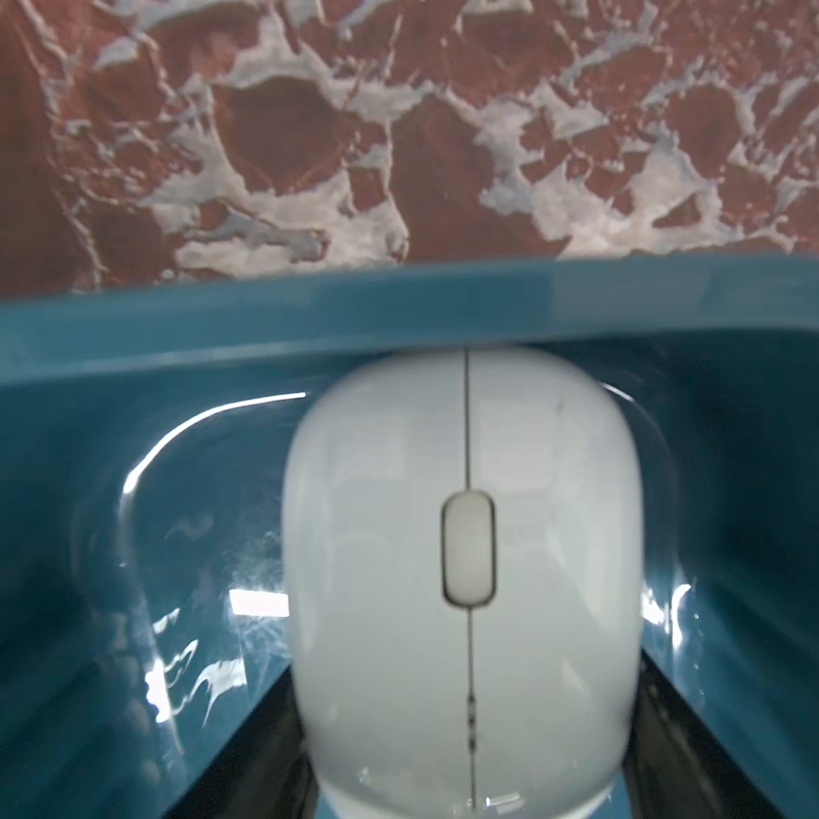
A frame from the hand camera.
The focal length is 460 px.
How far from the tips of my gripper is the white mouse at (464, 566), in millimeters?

Distance is 39 mm.

